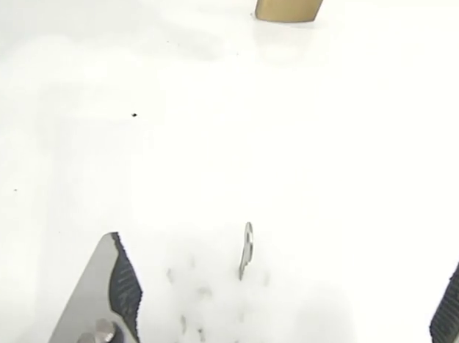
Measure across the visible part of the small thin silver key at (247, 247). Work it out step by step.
Real size: about 2.9 cm
Opposite edges: (243, 275), (251, 223)
Apparent size = sqrt((251 - 243)^2 + (275 - 223)^2) = 53 px
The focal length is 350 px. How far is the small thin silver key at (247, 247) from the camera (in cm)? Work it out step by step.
Depth = focal length * real size / apparent size = 350 * 2.9 / 53 = 19.2 cm
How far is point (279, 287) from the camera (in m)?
0.190
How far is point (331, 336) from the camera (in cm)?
18.9
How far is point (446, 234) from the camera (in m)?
0.232
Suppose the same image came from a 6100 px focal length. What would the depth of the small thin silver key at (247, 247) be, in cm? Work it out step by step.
Depth = focal length * real size / apparent size = 6100 * 2.9 / 53 = 333.8 cm
